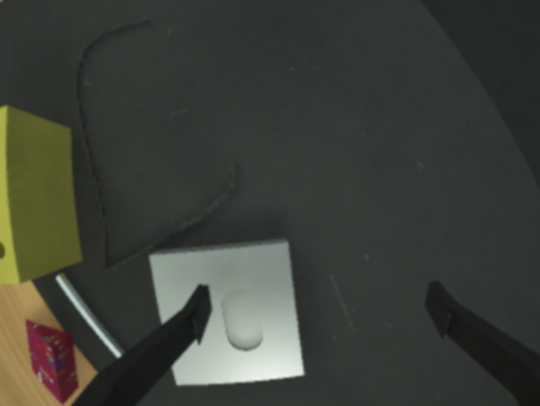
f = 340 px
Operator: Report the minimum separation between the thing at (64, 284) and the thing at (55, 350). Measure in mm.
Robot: 22 mm.
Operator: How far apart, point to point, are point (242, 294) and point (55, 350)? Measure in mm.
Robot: 134 mm.
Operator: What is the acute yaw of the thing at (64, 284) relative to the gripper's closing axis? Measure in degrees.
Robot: 51 deg.
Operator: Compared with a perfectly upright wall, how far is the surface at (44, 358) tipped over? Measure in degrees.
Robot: 58 deg.
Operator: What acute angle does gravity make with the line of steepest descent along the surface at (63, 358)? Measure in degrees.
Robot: 1 deg.
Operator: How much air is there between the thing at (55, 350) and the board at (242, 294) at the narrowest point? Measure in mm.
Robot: 79 mm.
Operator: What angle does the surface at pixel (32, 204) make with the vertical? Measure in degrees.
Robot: 0 deg.
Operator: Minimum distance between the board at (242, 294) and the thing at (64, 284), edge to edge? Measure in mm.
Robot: 36 mm.
